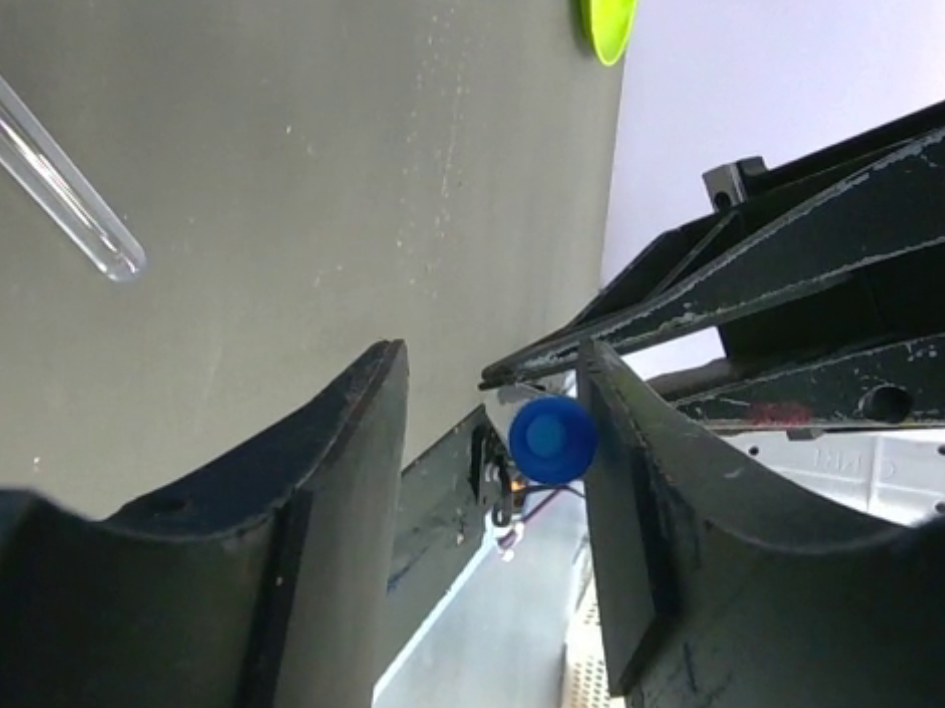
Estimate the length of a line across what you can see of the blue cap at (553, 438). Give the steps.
Real size ~ 1.3 cm
Edge pixels: (553, 396), (553, 482)
Apparent size = 482 - 396 = 86 px
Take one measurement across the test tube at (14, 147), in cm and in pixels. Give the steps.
Real size ~ 1.3 cm
Edge pixels: (0, 161), (40, 125)
Apparent size = sqrt((40 - 0)**2 + (161 - 125)**2) = 54 px
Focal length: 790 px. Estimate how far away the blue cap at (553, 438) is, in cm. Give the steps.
Depth = focal length * real size / apparent size = 790 * 1.3 / 86 = 11.9 cm
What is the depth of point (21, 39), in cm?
19.0
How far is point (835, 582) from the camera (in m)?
0.042
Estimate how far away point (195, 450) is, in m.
0.275
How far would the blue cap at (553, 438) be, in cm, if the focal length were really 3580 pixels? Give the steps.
Depth = focal length * real size / apparent size = 3580 * 1.3 / 86 = 54.1 cm
